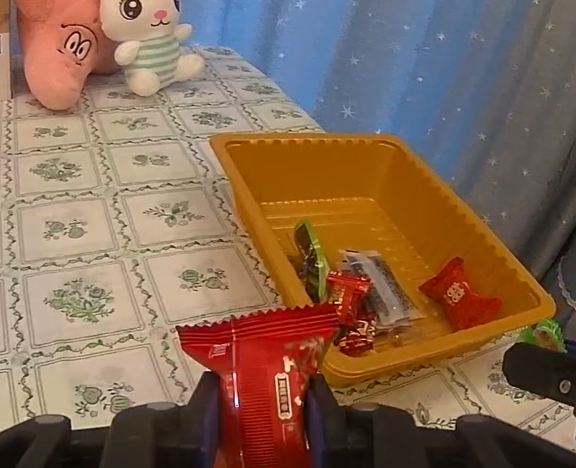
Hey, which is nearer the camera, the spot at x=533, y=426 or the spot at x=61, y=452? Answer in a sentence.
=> Weighing the spot at x=533, y=426 against the spot at x=61, y=452 for camera distance, the nearer is the spot at x=61, y=452.
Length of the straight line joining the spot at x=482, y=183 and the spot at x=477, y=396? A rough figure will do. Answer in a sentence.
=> Going straight from the spot at x=482, y=183 to the spot at x=477, y=396 covers 98cm.
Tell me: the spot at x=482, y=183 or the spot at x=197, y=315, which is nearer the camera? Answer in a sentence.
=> Comparing how far the spot at x=482, y=183 and the spot at x=197, y=315 are from the camera, the nearer is the spot at x=197, y=315.
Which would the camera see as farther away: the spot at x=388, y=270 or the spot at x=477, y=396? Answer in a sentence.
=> Of the spot at x=388, y=270 and the spot at x=477, y=396, the one farther from the camera is the spot at x=388, y=270.
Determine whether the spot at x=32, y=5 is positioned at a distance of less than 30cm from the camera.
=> No.
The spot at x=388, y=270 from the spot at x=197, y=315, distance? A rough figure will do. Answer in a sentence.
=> The estimated distance from the spot at x=197, y=315 to the spot at x=388, y=270 is 17cm.
